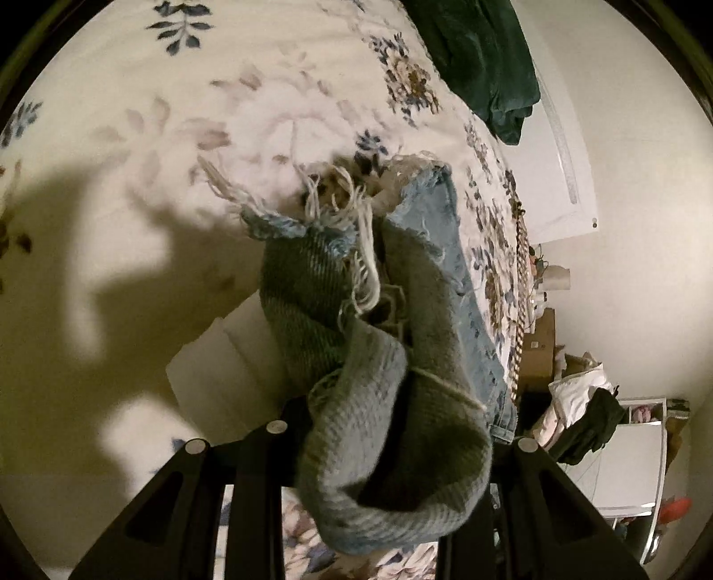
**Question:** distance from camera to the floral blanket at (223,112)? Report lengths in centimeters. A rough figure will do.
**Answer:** 17

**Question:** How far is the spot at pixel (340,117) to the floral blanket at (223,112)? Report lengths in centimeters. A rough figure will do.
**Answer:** 15

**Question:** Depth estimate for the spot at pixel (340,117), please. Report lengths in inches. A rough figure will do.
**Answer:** 11

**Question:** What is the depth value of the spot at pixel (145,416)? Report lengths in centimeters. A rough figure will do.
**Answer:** 13

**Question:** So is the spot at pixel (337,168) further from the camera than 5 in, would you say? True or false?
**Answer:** true

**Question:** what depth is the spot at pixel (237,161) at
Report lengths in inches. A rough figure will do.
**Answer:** 7

